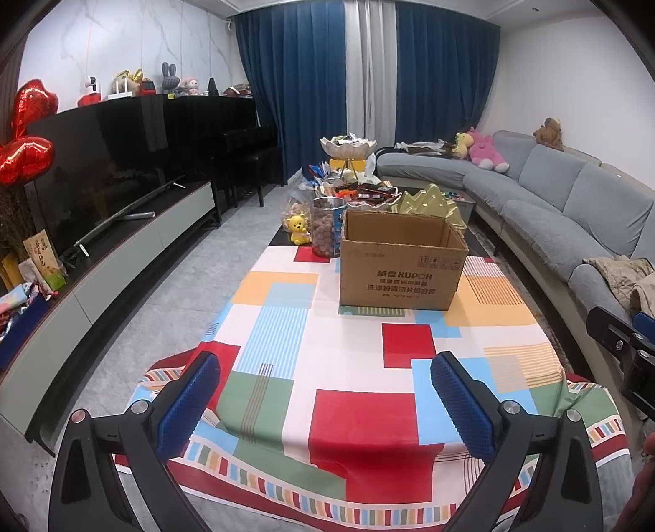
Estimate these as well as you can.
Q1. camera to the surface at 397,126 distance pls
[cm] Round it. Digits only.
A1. 252

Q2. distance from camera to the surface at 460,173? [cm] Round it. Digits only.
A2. 188

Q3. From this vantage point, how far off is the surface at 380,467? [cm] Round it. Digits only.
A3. 27

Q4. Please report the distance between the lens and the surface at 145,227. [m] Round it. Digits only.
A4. 1.09

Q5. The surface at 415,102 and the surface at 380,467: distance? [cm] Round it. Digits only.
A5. 308

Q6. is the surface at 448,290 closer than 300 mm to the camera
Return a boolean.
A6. false

